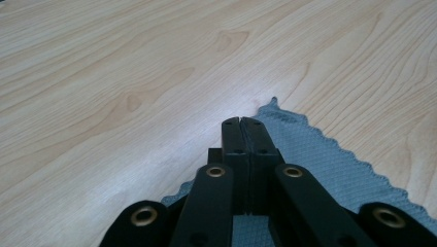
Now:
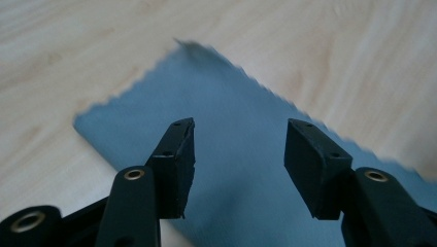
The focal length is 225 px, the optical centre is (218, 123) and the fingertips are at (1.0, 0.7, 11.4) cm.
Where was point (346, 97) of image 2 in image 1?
out of view
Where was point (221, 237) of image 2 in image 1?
out of view
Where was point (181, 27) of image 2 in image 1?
[268, 72]
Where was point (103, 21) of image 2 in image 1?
[181, 56]
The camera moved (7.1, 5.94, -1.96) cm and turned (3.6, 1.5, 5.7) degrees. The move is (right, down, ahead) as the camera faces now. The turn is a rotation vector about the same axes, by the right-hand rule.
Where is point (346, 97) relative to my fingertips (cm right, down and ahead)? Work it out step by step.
In image 1: out of view, so can't triangulate
Depth by eye ≈ 18.0 cm
Right of the camera ≈ 10.4 cm
Down from the camera ≈ -2.1 cm
From the fingertips = (right, down, depth) - fingertips = (10.4, -2.1, 18.0) - (1.0, 0.7, 11.4) = (9.4, -2.8, 6.6) cm
Between the fingers? no
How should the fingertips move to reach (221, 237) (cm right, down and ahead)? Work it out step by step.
In image 1: out of view, so can't triangulate
Depth by eye ≈ 12.9 cm
Right of the camera = (x - centre x) · depth / focal length = (221 - 218) · 12.9 / 225 = 0.2 cm
Down from the camera = (y - centre y) · depth / focal length = (237 - 123) · 12.9 / 225 = 6.5 cm
From the fingertips = (right, down, depth) - fingertips = (0.2, 6.5, 12.9) - (1.0, 0.7, 11.4) = (-0.8, 5.8, 1.5) cm
Between the fingers? no
